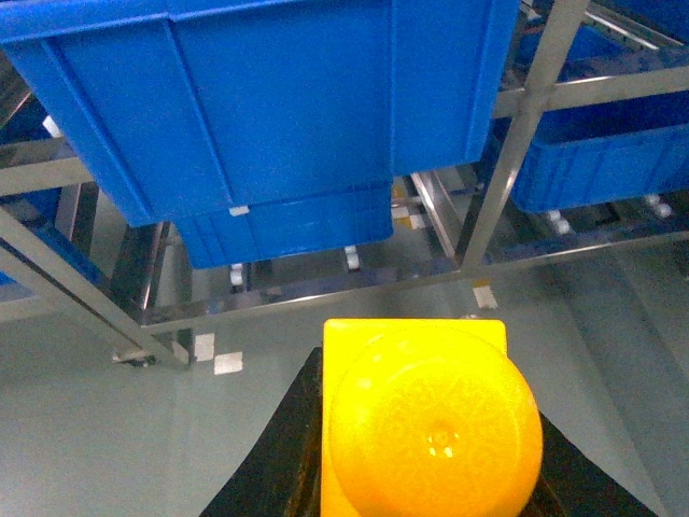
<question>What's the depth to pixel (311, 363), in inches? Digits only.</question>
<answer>3.3</answer>
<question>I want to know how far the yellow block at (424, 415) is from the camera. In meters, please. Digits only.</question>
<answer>0.063</answer>
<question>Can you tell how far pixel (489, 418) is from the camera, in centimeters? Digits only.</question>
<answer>6.3</answer>
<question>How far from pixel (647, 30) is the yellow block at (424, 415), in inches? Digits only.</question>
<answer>30.0</answer>
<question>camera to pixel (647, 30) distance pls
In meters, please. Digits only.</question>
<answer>0.603</answer>
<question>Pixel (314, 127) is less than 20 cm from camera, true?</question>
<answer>no</answer>
